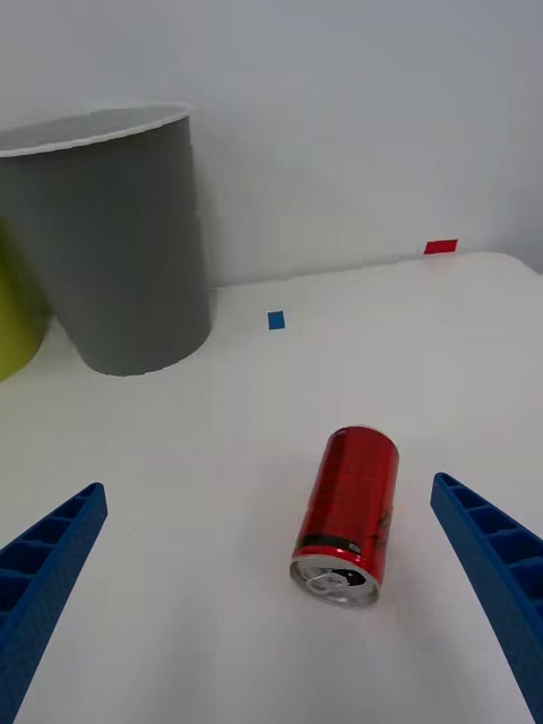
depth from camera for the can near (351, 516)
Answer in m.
It's roughly 0.254 meters from the lens.
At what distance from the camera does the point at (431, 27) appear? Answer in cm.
About 45.2 centimeters.
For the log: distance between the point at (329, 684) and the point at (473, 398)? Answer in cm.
Approximately 25.7 centimeters.
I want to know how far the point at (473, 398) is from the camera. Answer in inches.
Around 15.3 inches.
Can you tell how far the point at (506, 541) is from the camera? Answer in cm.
Around 11.7 centimeters.
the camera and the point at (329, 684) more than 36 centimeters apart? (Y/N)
N.
